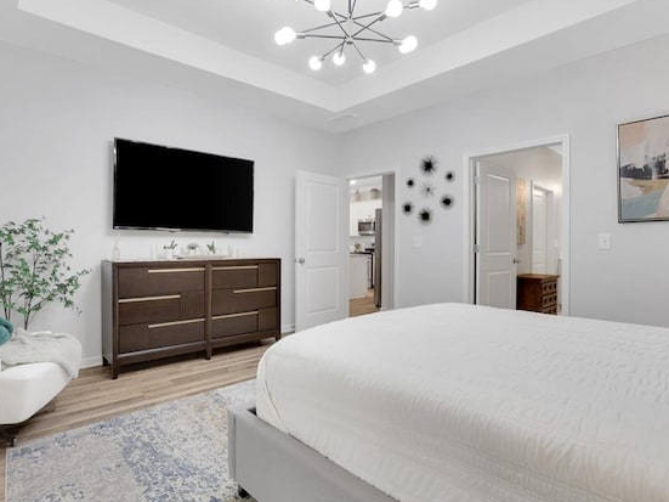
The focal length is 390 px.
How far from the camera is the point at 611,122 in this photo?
2.98 meters

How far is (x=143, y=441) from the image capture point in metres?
2.16

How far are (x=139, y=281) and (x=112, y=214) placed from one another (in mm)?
756

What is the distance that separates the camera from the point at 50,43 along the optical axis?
308 centimetres

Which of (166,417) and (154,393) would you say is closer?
(166,417)

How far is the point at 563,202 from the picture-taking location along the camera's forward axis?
10.6 feet

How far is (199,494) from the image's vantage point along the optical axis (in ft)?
5.62

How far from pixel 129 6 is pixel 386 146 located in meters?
2.86

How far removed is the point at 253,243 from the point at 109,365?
1.84 meters

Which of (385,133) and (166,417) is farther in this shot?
(385,133)

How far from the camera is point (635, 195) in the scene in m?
2.85

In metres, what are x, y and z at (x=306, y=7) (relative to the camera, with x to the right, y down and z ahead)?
(-0.21, -1.85, 2.98)

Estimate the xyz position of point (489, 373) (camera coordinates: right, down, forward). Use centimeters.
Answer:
(48, 38, 119)

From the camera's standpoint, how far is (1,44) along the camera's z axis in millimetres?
3083

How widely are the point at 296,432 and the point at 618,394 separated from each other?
3.26ft

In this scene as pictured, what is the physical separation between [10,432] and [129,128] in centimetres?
258

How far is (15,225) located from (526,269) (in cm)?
583

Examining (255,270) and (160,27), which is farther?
(255,270)

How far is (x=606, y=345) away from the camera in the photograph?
5.00ft

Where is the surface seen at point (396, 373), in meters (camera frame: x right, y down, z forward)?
(0.19, 0.38, 1.21)

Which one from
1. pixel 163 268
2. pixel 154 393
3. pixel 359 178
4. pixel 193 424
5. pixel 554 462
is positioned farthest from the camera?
pixel 359 178

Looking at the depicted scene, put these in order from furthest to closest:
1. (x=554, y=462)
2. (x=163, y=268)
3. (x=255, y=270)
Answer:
(x=255, y=270) → (x=163, y=268) → (x=554, y=462)

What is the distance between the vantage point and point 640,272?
2861mm
